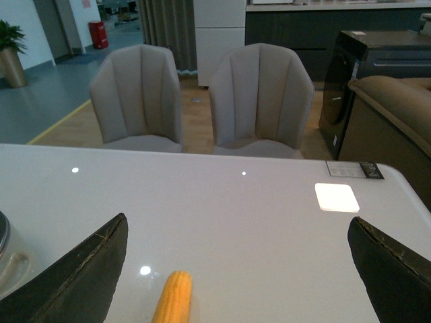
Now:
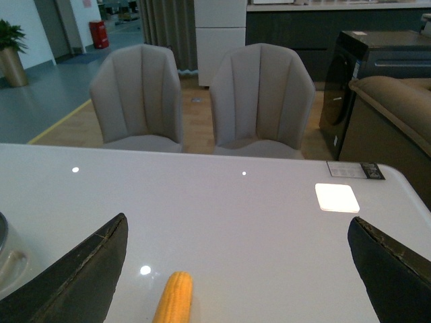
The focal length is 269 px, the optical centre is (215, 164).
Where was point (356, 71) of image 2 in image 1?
[355, 71]
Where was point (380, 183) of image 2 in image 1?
[379, 182]
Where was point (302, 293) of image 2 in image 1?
[301, 292]
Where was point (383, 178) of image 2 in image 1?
[382, 178]
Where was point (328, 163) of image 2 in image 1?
[327, 162]
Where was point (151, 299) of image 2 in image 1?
[150, 298]
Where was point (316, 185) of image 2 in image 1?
[316, 185]
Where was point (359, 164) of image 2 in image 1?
[358, 164]
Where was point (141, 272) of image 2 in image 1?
[141, 272]
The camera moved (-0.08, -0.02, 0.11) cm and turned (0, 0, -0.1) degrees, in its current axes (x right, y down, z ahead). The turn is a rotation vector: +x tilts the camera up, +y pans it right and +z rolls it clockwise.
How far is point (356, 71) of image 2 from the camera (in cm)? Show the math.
Match in image 1: (355, 71)
Lens distortion: small
Corrected for the turn = (355, 71) rotated by (0, 0, 0.1) degrees = (355, 71)
Shift in x = 355 - 356 = -1 px, too small to triangulate
Estimated depth ≈ 172.7 cm
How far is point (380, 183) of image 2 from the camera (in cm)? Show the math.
Match in image 1: (379, 182)
Lens distortion: small
Corrected for the turn = (379, 182) rotated by (0, 0, 0.1) degrees = (379, 182)
Shift in x = 379 - 380 = -1 px, too small to triangulate
Estimated depth ≈ 69.9 cm
